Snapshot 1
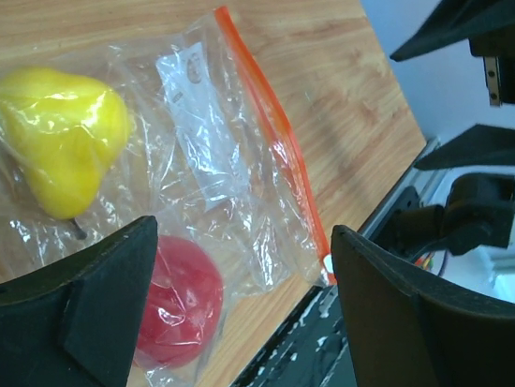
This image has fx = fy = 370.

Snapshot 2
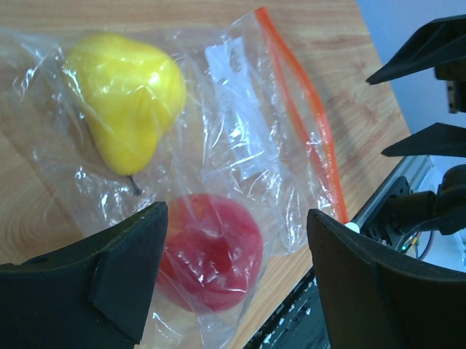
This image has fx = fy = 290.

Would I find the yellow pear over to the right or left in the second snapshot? Left.
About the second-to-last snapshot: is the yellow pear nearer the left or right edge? Left.
